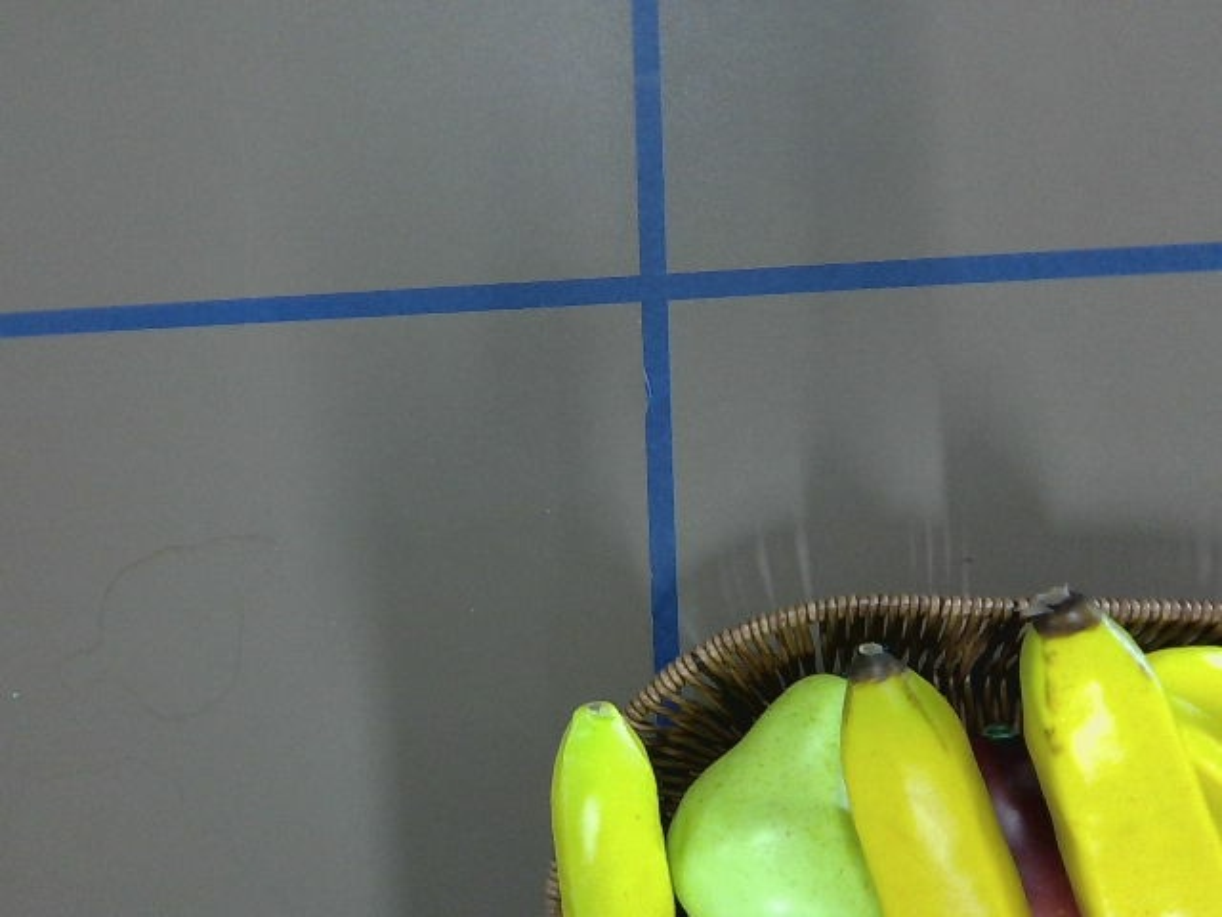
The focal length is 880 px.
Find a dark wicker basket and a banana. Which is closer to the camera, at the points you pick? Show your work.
Dark wicker basket: pixel (707, 698), depth ~ 30.5 cm
Banana: pixel (936, 849), depth ~ 22.6 cm
Compare the depths: 22.6 < 30.5
Closer: banana
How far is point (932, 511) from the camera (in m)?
0.324
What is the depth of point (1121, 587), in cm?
31.7
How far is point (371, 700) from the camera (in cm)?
34.7
